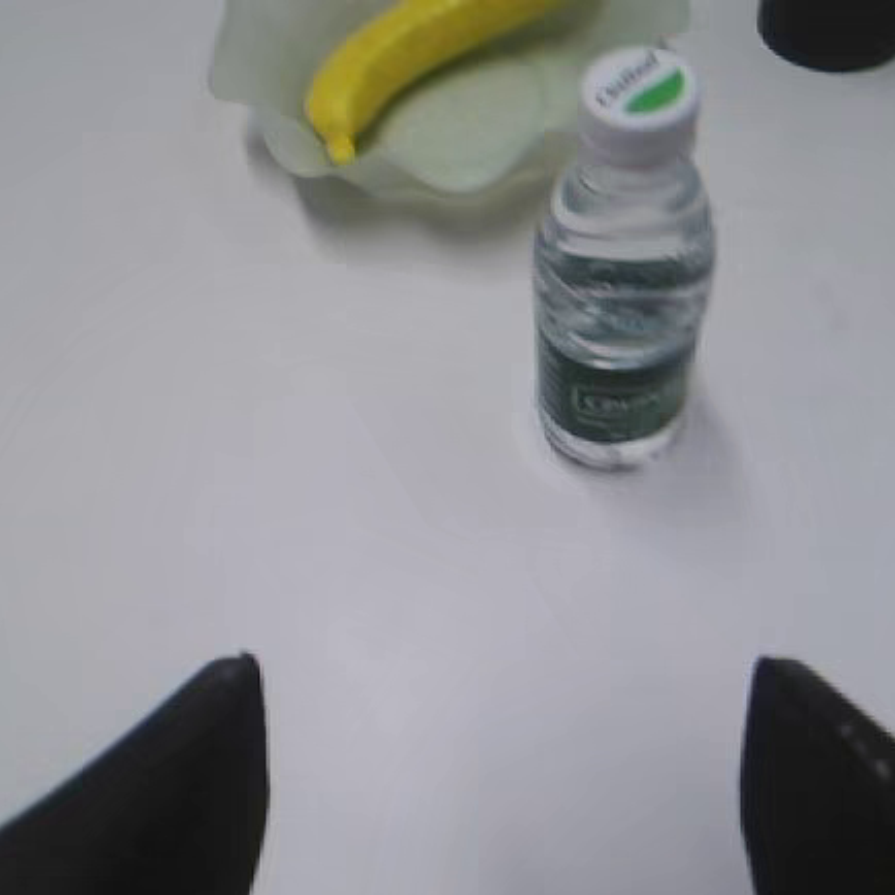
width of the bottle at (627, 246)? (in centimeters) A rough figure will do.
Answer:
Close to 5 centimeters.
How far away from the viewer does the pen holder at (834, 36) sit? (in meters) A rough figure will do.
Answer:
0.47 meters.
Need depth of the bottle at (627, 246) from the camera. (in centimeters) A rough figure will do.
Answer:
It's roughly 28 centimeters from the lens.
